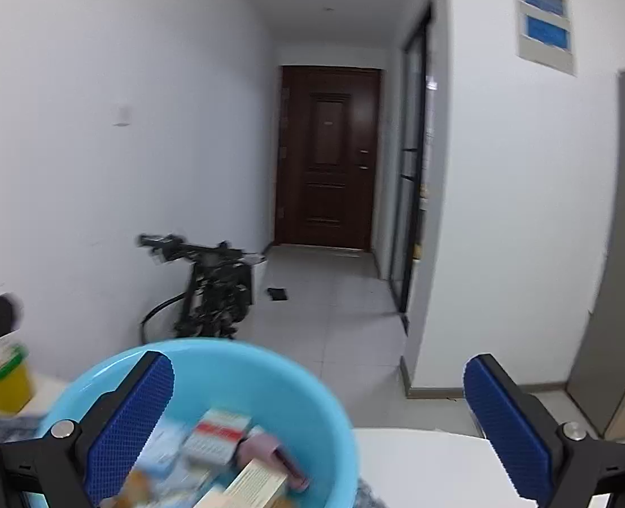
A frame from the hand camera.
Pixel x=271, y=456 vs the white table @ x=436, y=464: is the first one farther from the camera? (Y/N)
N
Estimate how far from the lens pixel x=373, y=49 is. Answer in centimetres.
348.7 cm
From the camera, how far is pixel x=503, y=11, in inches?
41.6 in
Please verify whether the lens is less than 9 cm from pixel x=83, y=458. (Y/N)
Y
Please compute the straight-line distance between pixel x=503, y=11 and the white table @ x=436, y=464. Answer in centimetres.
163.4 cm
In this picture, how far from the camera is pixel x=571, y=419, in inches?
48.7 in
